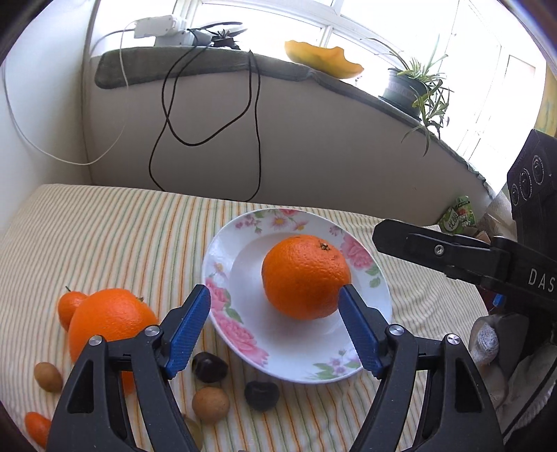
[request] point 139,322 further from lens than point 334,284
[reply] no
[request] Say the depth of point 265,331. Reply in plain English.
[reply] From the look of it, point 265,331 is 15.1 centimeters from the camera.
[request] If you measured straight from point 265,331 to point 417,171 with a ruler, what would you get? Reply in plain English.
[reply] The distance of point 265,331 from point 417,171 is about 60.2 centimeters.
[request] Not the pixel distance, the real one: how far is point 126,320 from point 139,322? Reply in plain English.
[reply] The direct distance between point 126,320 and point 139,322 works out to 0.8 centimeters.
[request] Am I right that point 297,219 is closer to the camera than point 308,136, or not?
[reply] yes
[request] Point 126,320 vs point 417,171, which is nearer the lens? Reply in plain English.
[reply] Depth-wise, of point 126,320 and point 417,171, the nearer is point 126,320.
